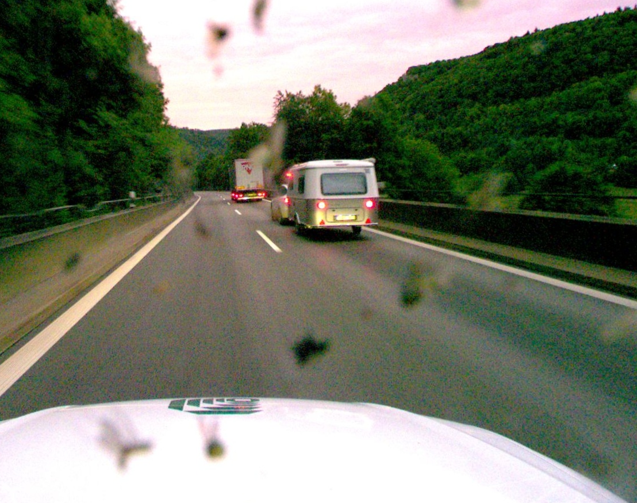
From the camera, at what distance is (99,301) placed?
7.34 meters

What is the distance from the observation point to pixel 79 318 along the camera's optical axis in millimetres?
6369

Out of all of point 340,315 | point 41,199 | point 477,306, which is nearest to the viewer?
point 340,315

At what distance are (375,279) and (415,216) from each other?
883 centimetres

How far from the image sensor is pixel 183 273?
9.86 m

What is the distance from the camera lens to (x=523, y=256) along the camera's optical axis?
1102 cm

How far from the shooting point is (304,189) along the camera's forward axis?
624 inches

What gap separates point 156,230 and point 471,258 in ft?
37.7

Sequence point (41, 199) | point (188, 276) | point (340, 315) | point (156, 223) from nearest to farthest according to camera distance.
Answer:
point (340, 315)
point (188, 276)
point (156, 223)
point (41, 199)

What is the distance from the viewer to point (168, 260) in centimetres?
1184

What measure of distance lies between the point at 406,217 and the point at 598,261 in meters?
8.84

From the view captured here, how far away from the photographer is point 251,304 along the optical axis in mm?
7260

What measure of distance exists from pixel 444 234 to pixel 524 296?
7.03m

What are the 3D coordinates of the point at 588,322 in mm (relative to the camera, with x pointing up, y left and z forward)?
(-698, -2760, 6776)

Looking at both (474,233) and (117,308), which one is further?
(474,233)

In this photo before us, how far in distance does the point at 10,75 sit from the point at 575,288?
34.5 metres

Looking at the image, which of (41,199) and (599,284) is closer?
(599,284)

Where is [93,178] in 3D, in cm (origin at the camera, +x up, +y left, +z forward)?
(393, 1265, 2930)

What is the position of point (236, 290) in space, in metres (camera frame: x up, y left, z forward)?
(-0.56, 1.27, 8.29)

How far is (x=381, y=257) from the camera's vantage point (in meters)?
12.2

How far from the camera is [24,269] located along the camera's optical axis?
7.47 meters

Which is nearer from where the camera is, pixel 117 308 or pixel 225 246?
pixel 117 308

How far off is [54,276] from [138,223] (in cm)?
1155
